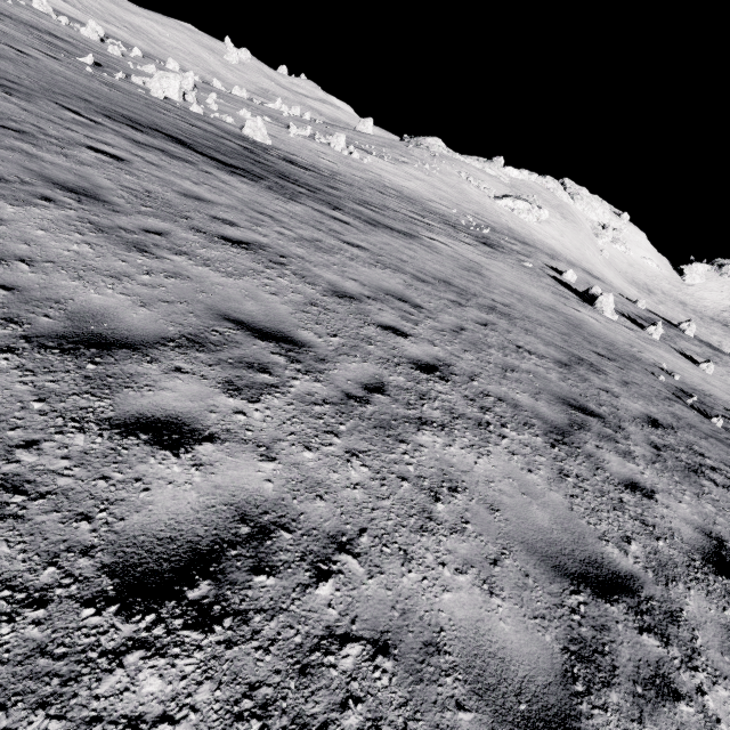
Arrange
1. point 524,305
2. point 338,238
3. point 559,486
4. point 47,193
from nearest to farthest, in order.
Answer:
point 559,486
point 47,193
point 338,238
point 524,305

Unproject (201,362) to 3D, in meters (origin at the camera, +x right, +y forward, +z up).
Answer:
(-1.55, 3.45, 0.03)

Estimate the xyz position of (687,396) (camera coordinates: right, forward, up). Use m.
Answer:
(11.08, 12.55, -1.08)

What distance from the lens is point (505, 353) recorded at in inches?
302

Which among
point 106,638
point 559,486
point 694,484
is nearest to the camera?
point 106,638

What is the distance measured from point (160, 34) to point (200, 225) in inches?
4081

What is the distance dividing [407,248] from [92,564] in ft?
43.1

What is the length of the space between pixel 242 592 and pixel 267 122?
39.1 metres

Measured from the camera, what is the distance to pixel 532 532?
339 cm

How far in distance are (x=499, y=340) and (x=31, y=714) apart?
328 inches

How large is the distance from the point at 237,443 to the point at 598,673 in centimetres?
301

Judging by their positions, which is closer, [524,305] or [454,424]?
[454,424]

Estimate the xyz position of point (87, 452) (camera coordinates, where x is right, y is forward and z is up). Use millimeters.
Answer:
(-1754, 2305, -551)

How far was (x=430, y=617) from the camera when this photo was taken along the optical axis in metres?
2.34

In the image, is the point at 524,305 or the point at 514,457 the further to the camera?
the point at 524,305

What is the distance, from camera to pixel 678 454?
6.86m

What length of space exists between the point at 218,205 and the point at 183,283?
4279 mm

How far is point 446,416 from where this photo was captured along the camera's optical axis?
4.46 meters

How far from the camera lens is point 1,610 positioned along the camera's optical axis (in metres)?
1.59

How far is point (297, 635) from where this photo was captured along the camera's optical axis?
196cm

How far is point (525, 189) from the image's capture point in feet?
240

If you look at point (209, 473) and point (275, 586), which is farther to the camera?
point (209, 473)

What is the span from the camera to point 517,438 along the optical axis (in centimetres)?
474
